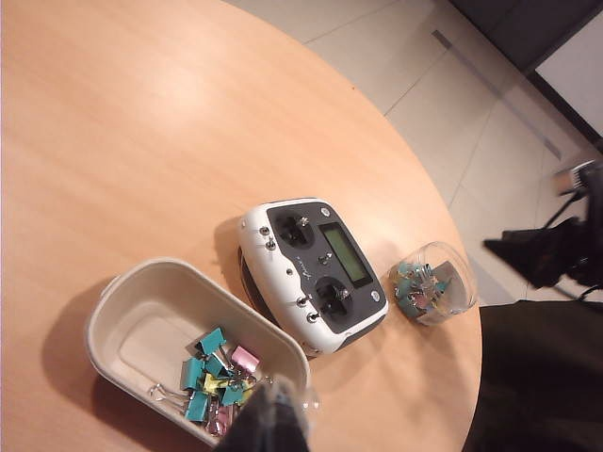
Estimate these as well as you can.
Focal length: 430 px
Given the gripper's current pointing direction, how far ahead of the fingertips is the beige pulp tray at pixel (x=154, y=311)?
Around 235mm forward.
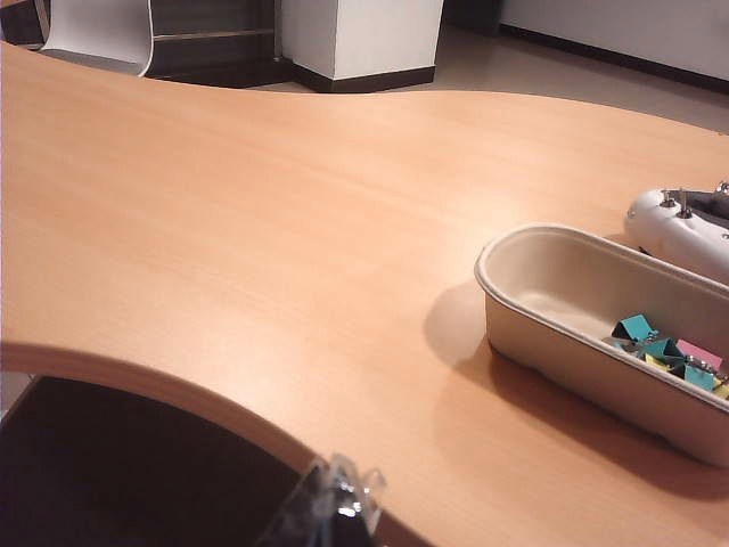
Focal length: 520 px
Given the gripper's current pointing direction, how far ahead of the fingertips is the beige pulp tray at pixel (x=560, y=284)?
Around 246mm forward.
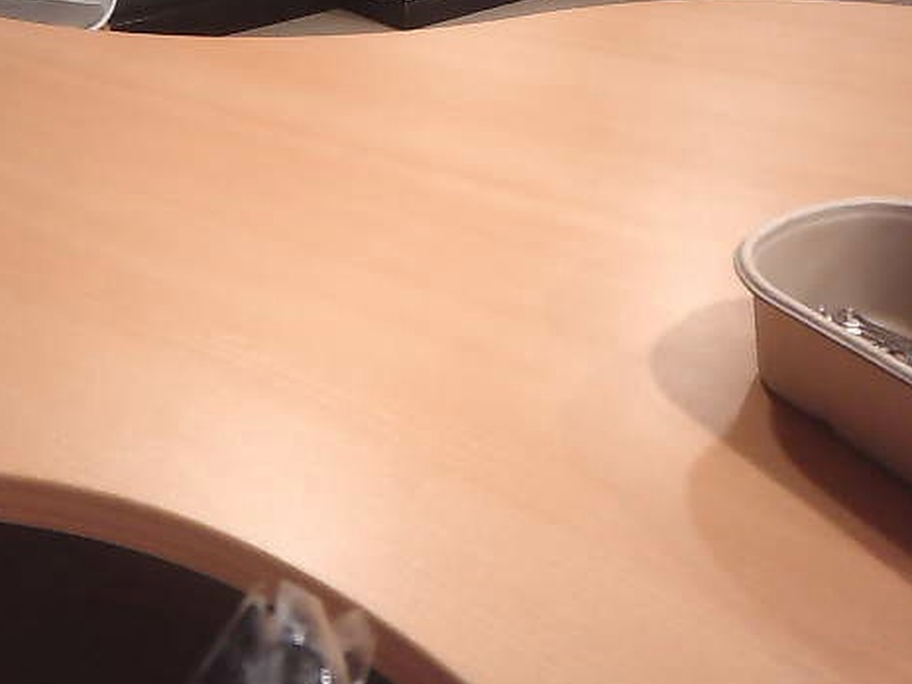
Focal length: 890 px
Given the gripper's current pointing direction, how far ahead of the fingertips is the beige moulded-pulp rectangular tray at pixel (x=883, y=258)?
Around 255mm forward.
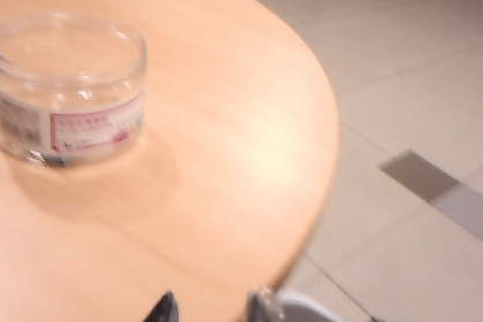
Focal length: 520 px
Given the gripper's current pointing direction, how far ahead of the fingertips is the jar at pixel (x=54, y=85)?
Around 203mm forward.
